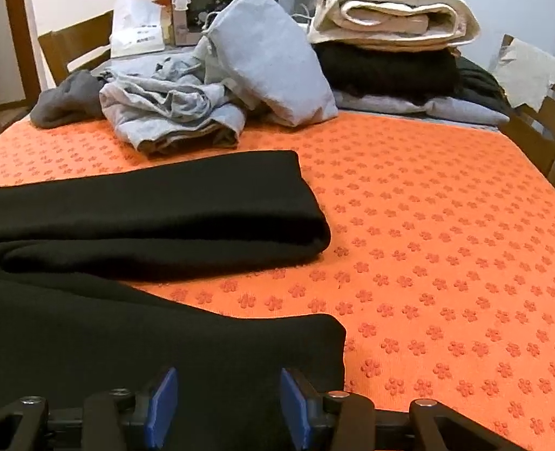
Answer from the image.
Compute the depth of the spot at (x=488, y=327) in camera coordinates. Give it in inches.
9.7 inches.
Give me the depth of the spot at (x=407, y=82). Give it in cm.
54.2 centimeters.
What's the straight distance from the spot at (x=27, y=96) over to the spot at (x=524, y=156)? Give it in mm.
4008 millimeters.
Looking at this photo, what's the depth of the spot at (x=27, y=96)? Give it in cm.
320.6 centimeters.
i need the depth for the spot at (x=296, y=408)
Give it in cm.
9.5 centimeters.
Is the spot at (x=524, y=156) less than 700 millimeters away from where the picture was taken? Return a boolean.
True
